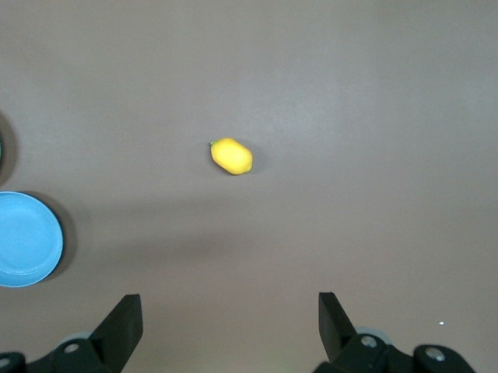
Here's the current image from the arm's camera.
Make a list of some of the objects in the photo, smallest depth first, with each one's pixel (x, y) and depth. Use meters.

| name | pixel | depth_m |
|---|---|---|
| yellow lemon | [231, 155] | 0.560 |
| blue plate | [31, 235] | 0.614 |

